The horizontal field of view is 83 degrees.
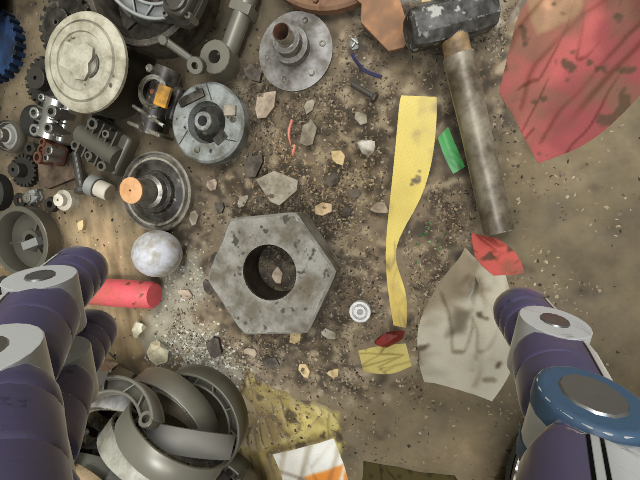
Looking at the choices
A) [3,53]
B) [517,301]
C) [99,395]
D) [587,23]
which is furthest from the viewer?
[3,53]

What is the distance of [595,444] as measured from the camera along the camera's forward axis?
6.1 cm

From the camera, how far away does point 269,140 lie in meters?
0.46

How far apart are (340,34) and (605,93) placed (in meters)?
0.29

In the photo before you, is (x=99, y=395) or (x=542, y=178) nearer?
(x=542, y=178)

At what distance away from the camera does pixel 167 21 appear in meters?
0.44

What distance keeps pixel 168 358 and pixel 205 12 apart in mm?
461

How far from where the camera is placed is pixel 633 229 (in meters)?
0.38

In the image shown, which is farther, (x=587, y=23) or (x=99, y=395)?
(x=99, y=395)

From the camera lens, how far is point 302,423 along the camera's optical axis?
1.576 ft

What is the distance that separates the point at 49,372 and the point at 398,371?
1.400ft

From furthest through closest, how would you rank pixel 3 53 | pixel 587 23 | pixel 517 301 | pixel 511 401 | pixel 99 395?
1. pixel 3 53
2. pixel 99 395
3. pixel 511 401
4. pixel 587 23
5. pixel 517 301

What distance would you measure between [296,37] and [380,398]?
0.44 meters

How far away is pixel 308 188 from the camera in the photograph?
1.478 feet

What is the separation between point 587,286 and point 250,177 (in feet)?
1.33

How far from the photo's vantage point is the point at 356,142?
43.2cm

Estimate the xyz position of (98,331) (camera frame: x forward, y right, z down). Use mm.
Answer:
(115, -71, 29)

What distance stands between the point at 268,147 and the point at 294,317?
0.21 meters

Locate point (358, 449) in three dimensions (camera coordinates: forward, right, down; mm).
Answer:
(466, 50, 271)

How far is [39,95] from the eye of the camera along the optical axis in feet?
1.58

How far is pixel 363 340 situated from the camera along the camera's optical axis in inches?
17.78

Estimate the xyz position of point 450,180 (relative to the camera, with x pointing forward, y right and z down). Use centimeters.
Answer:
(41.2, 14.9, -6.8)

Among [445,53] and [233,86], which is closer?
[445,53]
